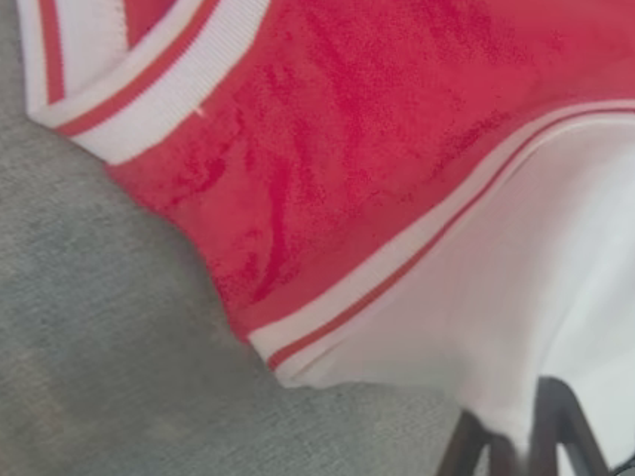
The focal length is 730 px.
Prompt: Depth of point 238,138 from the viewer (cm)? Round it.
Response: Looks like 20 centimeters.

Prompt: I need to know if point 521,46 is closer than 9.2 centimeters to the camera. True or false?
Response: False

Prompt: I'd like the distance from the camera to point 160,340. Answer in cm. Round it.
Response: 20 centimeters.

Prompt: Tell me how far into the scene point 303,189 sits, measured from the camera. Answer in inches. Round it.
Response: Close to 8 inches.

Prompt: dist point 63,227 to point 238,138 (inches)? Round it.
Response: That's roughly 2 inches.

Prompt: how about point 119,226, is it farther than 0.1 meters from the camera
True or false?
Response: True

